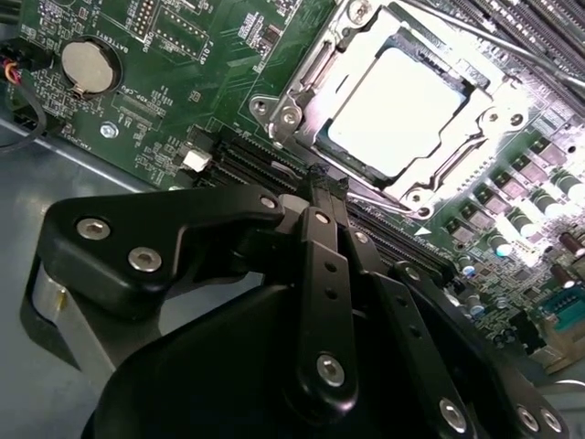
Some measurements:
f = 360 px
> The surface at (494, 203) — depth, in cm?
16.8cm
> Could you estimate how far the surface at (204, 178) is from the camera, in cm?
16.6cm
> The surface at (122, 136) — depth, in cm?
16.4cm
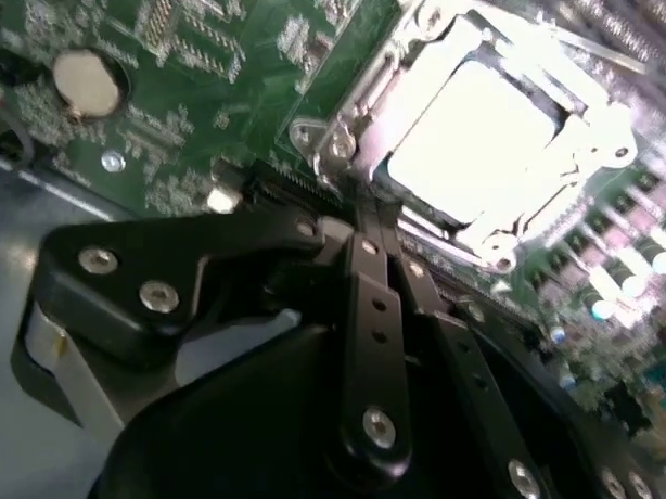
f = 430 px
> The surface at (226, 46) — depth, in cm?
13.2cm
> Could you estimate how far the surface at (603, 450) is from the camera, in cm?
8.3cm
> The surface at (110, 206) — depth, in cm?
16.2cm
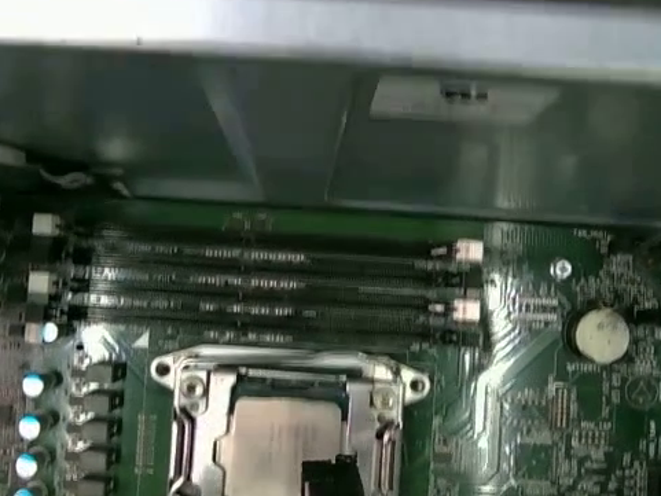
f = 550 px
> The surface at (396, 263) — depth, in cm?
20.3cm
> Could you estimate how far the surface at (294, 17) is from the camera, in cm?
5.6cm
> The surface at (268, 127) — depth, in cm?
11.8cm
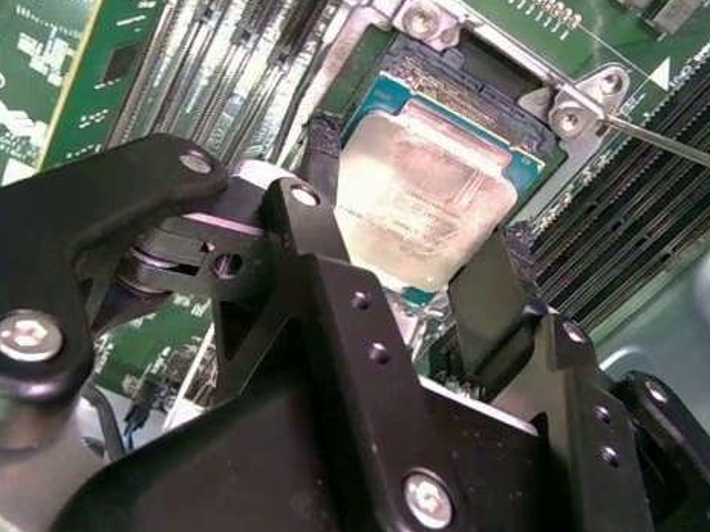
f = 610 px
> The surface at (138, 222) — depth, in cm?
8.8cm
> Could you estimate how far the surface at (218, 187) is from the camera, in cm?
10.5cm
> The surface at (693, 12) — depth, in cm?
14.3cm
